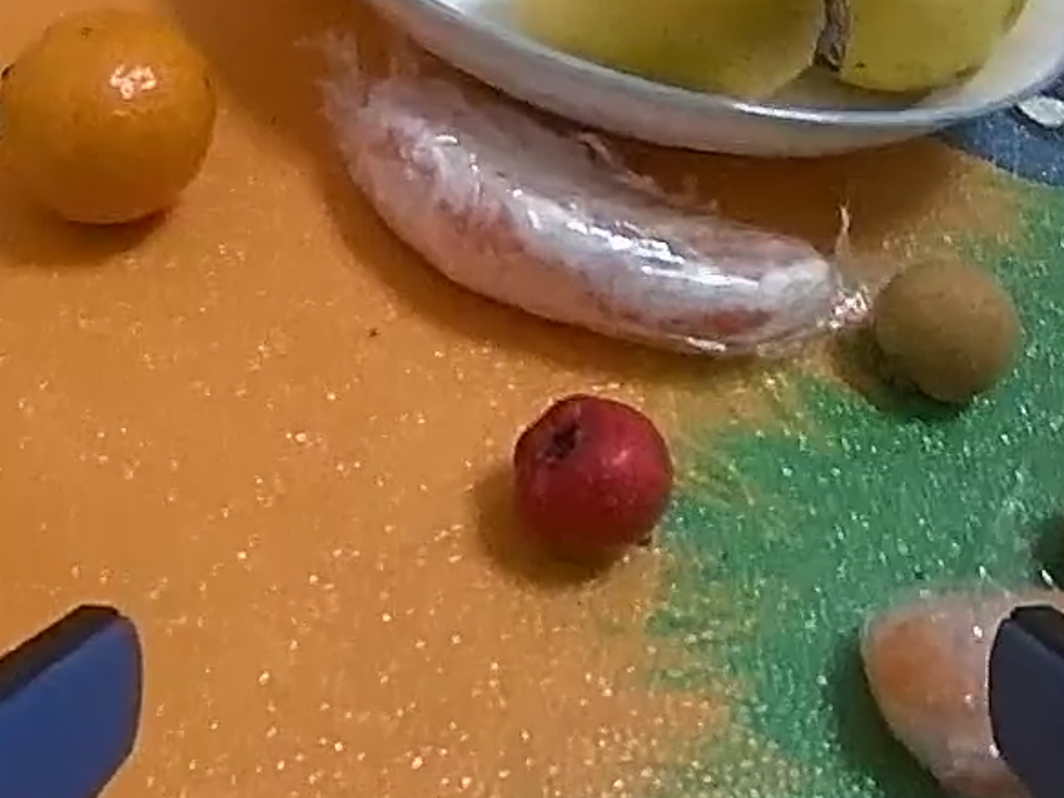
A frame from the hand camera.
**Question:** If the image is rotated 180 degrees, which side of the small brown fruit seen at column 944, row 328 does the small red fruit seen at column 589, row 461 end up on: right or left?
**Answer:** Right.

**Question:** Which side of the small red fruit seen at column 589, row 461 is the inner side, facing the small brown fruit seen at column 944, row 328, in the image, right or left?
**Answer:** Right.

